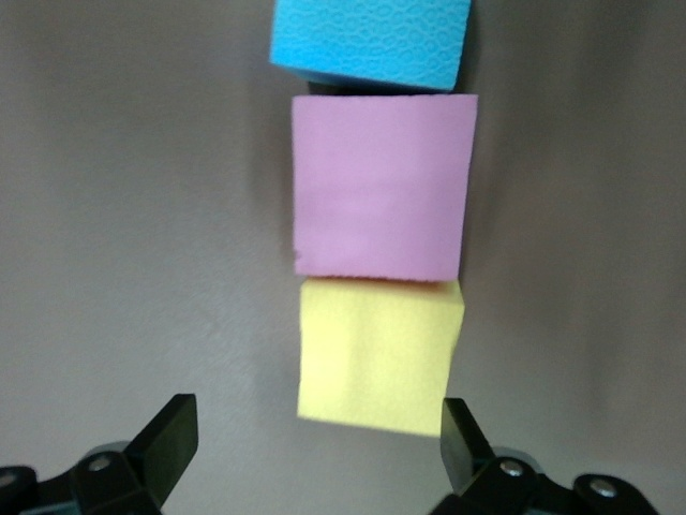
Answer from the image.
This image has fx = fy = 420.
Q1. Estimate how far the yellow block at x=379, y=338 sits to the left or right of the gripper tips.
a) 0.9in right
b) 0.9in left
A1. a

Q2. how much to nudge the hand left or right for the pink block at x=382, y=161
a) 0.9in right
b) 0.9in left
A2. a

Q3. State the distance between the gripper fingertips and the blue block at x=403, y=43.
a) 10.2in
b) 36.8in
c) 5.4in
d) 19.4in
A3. c

